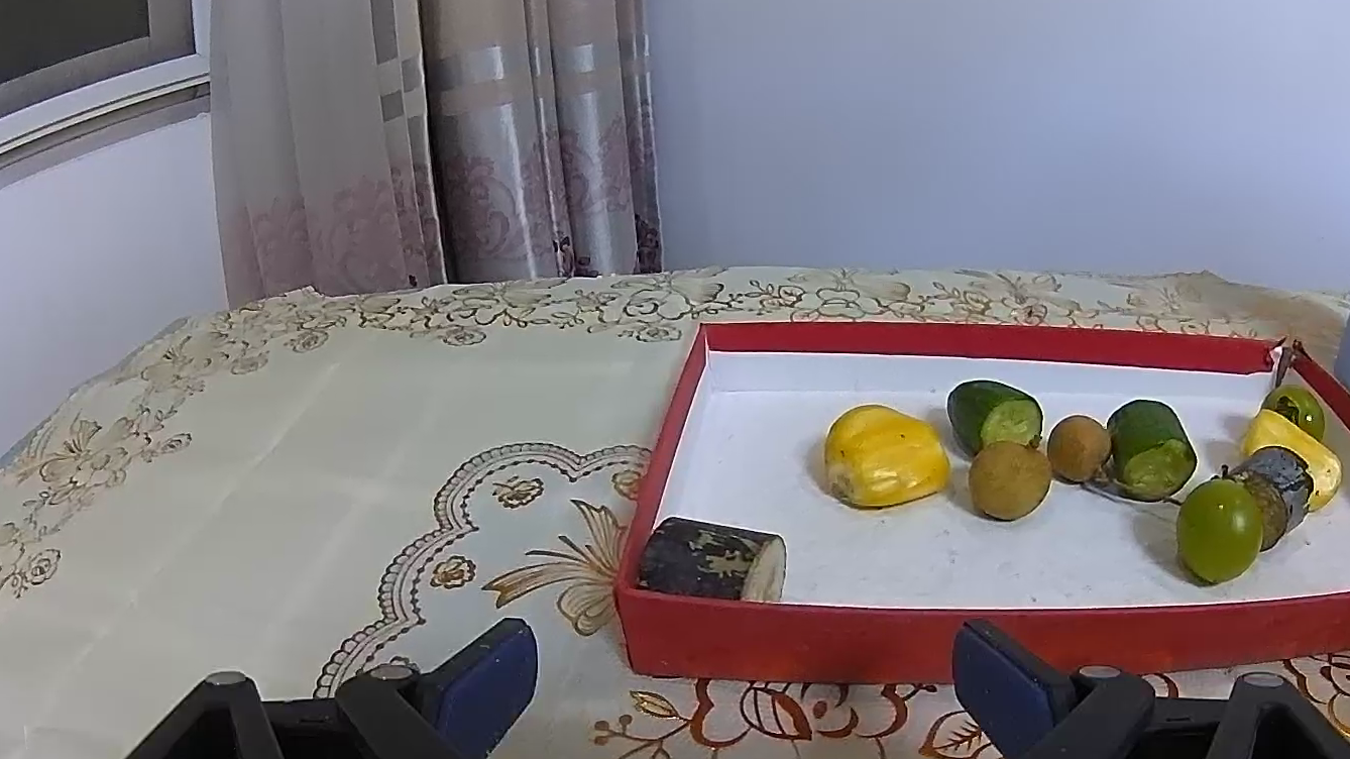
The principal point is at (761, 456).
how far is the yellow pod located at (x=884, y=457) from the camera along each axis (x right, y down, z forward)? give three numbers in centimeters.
4.9, 0.3, 26.9
